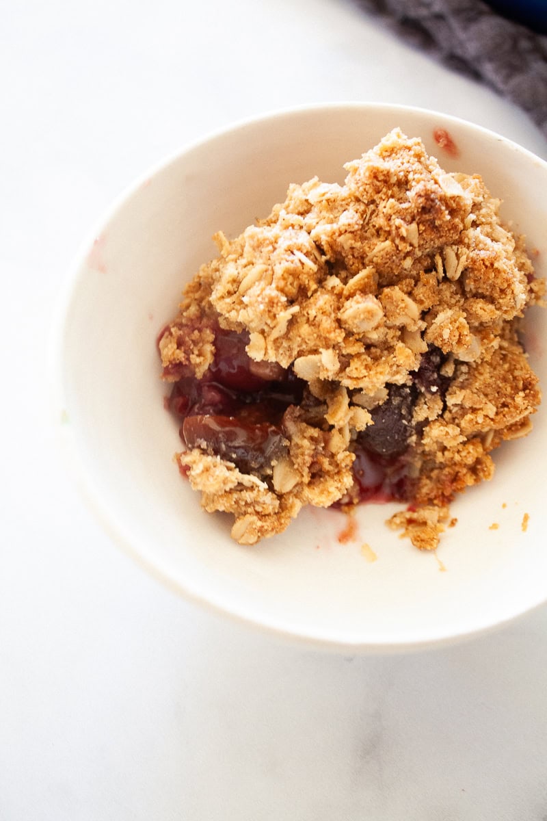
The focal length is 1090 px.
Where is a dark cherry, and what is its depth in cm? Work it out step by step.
Position in the image: (235, 440)
Edge pixels: (182, 427), (285, 451)
Apparent size = sqrt((285 - 182)^2 + (451 - 427)^2) = 106 px
Actual size ≈ 2.3 cm
Distance from the camera = focal length * actual size / apparent size = 1090 * 2.3 / 106 = 23.7 cm
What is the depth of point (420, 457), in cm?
24.8
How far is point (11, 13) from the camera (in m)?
0.297
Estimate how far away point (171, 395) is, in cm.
25.0
